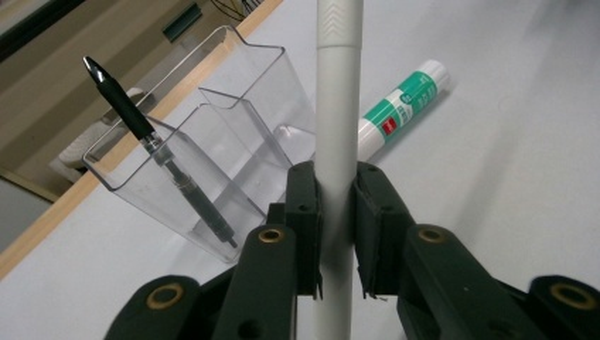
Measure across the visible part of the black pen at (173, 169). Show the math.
Physical size ≈ 14.6 cm
Opposite edges: (85, 57), (235, 247)
Apparent size = √((235 - 85)² + (247 - 57)²) = 242 px
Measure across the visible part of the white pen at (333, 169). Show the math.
Physical size ≈ 1.2 cm
Opposite edges: (314, 169), (355, 170)
Apparent size = √((355 - 314)² + (170 - 169)²) = 41 px
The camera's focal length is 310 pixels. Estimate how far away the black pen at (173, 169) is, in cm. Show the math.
Depth = focal length × physical size / apparent size = 310 × 14.6 / 242 = 18.7 cm
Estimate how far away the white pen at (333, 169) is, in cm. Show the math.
Depth = focal length × physical size / apparent size = 310 × 1.2 / 41 = 9.1 cm
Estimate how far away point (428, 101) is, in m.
0.224
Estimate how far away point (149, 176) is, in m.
0.152
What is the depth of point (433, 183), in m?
0.196
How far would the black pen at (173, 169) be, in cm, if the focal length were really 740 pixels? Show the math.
Depth = focal length × physical size / apparent size = 740 × 14.6 / 242 = 44.6 cm
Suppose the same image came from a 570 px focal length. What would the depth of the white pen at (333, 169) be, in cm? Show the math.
Depth = focal length × physical size / apparent size = 570 × 1.2 / 41 = 16.7 cm
